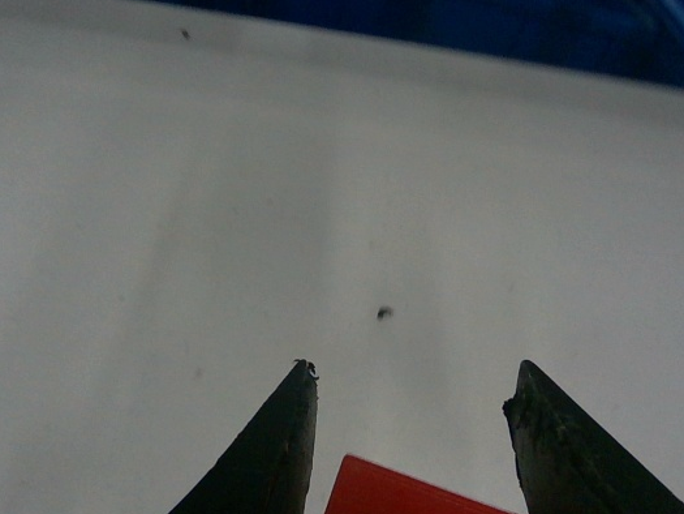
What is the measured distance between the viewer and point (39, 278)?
20.0cm

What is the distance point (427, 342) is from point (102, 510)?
0.399 ft

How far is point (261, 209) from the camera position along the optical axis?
22.9cm

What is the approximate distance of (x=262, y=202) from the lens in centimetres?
23.1

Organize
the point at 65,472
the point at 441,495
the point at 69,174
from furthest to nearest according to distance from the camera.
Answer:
the point at 69,174, the point at 65,472, the point at 441,495

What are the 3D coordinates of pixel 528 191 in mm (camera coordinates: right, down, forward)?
(92, -32, 253)

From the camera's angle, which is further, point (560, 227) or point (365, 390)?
point (560, 227)

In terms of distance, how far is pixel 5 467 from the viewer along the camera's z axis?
16.3cm

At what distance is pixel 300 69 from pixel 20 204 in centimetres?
15.1

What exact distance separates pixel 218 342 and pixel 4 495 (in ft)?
0.251

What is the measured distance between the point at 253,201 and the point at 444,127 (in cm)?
11.1

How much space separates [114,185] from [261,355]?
102 mm

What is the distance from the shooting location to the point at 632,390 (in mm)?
198

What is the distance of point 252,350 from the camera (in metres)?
0.192

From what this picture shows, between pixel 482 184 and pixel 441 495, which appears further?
pixel 482 184

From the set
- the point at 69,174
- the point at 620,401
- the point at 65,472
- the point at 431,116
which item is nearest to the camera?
the point at 65,472

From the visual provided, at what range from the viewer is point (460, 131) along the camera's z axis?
0.273 m

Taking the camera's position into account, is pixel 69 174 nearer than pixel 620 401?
No

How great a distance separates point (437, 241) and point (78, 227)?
0.150 metres

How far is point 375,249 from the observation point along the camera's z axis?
0.224 metres

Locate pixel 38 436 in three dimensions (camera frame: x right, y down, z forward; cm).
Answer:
(-9.7, 5.7, 16.9)

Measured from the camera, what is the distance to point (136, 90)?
0.263 metres

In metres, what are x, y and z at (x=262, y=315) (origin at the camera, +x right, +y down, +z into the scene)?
(-0.030, 0.022, 0.200)
